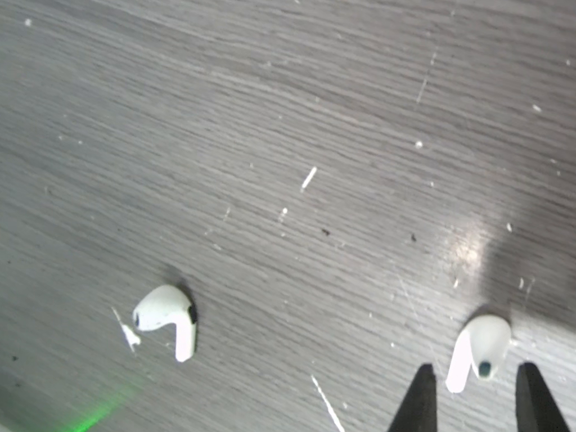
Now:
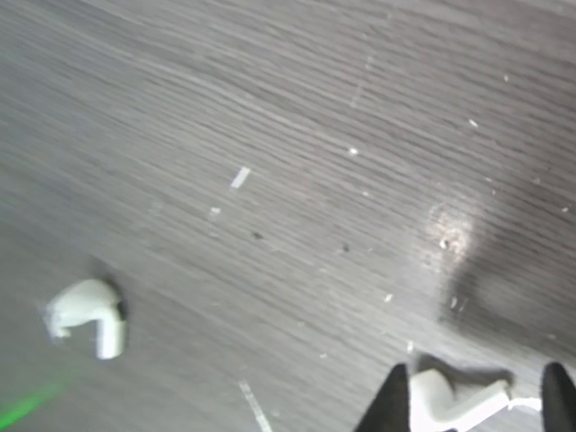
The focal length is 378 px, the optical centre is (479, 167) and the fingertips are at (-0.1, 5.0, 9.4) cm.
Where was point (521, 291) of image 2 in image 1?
out of view
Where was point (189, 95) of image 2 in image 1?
[259, 102]
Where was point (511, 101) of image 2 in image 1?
[574, 84]
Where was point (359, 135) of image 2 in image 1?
[425, 128]
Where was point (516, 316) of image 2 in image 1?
out of view
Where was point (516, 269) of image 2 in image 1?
out of view
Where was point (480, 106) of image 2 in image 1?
[542, 91]
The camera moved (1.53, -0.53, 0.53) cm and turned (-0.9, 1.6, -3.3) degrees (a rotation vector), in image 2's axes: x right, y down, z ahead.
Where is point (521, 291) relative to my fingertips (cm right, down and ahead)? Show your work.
In image 1: out of view, so can't triangulate
Depth by eye: about 10.5 cm
Right of the camera: about 1.2 cm
Down from the camera: about 3.2 cm
From the fingertips = (right, down, depth) - fingertips = (1.2, 3.2, 10.5) - (-0.1, 5.0, 9.4) = (1.3, -1.8, 1.1) cm
If I closed now, would that point be between the fingertips? no
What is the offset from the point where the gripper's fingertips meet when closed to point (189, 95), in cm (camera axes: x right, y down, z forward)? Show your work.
In image 1: (259, 102)
Lens distortion: small
Corrected for the turn = (259, 102) rotated by (0.9, -1.6, 3.3) degrees = (248, 82)
Disparity in x = 248 - 189 = 59 px
Pixels from centre = 248 - 479 = -231 px
Depth = (focal length * move right - pixels from centre * move ahead) / disparity = (378 * 1.53 - (-231) * 0.53) / 59 = (578.34 - (-122.43)) / 59 = 700.77 / 59 = 11.9 cm
Right of the camera: about -9.1 cm
Down from the camera: about -2.1 cm
From the fingertips = (right, down, depth) - fingertips = (-9.1, -2.1, 11.9) - (-0.1, 5.0, 9.4) = (-9.0, -7.1, 2.5) cm
If I closed now, would that point be between the fingertips? no
